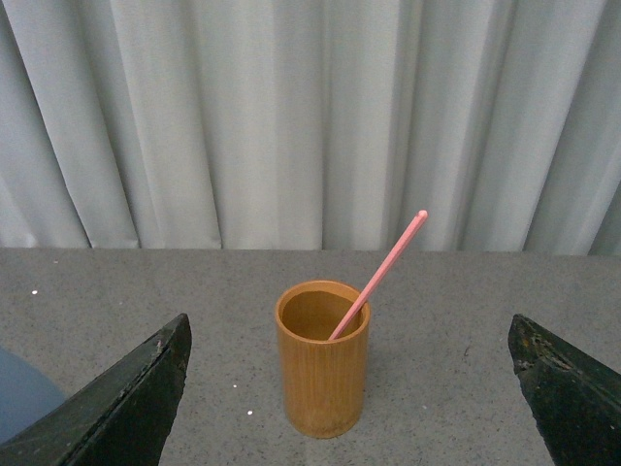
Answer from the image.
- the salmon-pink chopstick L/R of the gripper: right
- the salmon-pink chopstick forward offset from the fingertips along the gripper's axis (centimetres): 19.4
